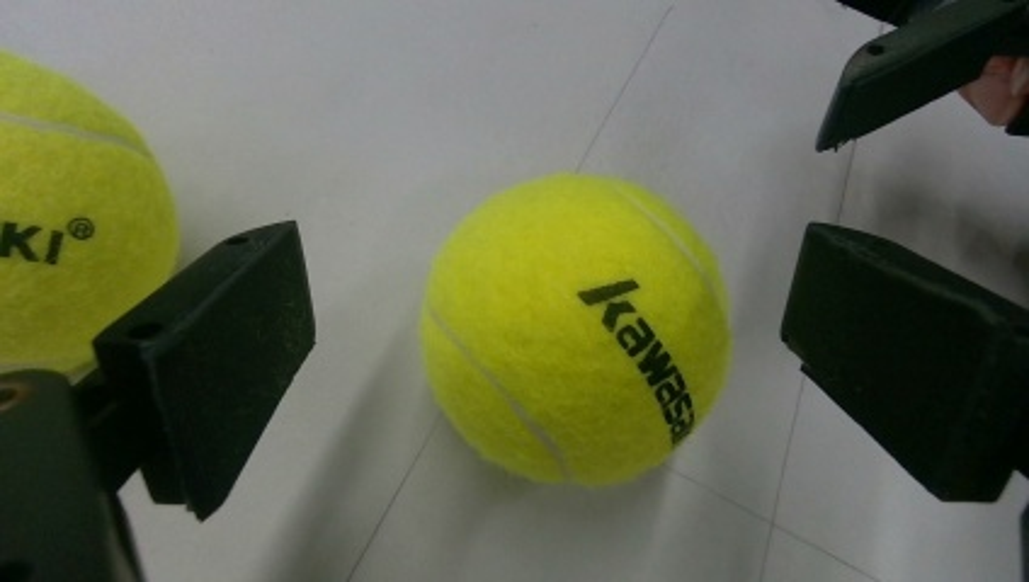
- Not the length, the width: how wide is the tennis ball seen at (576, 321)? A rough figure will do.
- 6 centimeters.
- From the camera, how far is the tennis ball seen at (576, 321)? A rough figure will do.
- 9 centimeters.
